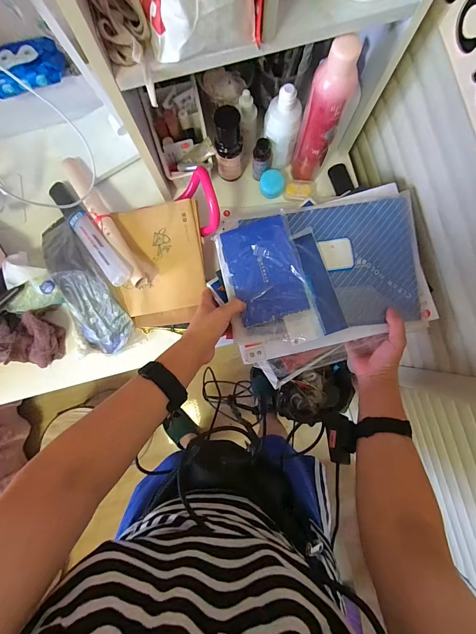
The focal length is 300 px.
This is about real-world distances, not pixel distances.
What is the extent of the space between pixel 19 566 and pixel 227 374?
85.3 cm

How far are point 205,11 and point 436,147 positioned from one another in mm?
368

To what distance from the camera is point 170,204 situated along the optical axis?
0.54 meters

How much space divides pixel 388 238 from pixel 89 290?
52.5cm

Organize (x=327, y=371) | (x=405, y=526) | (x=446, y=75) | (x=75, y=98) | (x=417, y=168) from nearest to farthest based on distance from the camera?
(x=405, y=526)
(x=446, y=75)
(x=417, y=168)
(x=75, y=98)
(x=327, y=371)

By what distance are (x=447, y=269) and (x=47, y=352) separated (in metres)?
0.71

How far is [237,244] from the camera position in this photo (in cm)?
51.8

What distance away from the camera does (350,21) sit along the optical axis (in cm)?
34.6

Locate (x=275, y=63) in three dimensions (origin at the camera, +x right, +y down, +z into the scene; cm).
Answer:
(6.8, -45.6, 54.6)

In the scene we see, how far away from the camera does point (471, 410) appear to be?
576mm

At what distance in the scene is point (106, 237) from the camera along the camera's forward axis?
0.53 m

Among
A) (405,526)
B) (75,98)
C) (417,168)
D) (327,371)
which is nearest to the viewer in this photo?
(405,526)

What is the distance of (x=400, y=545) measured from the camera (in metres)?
0.30

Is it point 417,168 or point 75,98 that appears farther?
point 75,98

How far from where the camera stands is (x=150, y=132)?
533 mm

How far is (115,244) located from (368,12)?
1.500ft

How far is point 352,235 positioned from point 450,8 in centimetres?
28.4

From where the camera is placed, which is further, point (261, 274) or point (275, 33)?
point (261, 274)

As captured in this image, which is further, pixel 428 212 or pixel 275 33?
pixel 428 212

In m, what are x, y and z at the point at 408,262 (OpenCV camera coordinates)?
(0.281, -0.090, 0.502)

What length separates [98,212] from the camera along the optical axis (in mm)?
550

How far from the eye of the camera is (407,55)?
1.489ft

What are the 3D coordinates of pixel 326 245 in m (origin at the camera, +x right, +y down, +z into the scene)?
(0.149, -0.121, 0.514)
